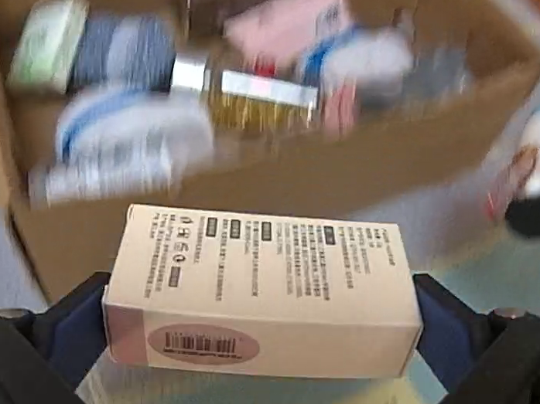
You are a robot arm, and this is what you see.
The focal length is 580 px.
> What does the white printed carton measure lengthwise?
I'd guess 7.2 centimeters.
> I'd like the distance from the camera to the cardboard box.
It's about 25.3 centimeters away.
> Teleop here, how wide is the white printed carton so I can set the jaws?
Probably around 4.1 centimeters.
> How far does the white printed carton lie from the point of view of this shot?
Maybe 13.1 centimeters.
